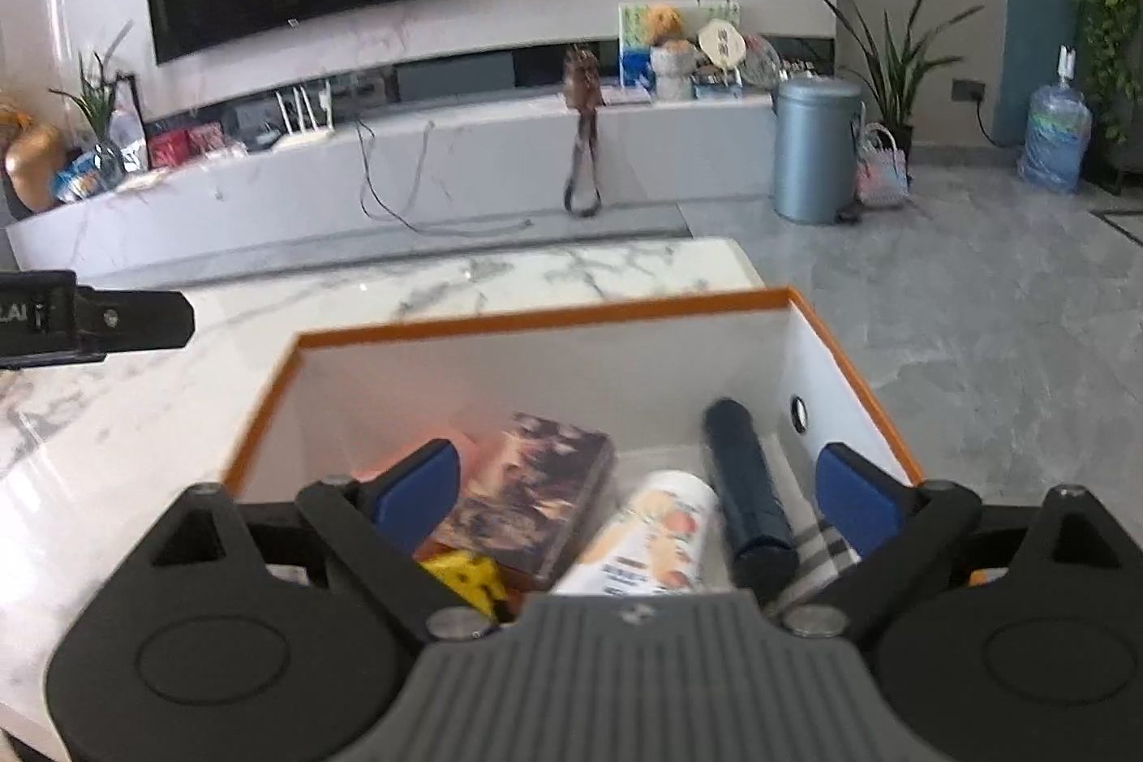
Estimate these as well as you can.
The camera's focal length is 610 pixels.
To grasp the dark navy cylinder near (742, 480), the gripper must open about 2.8 centimetres.
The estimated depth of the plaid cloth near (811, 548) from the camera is 25.8 centimetres.
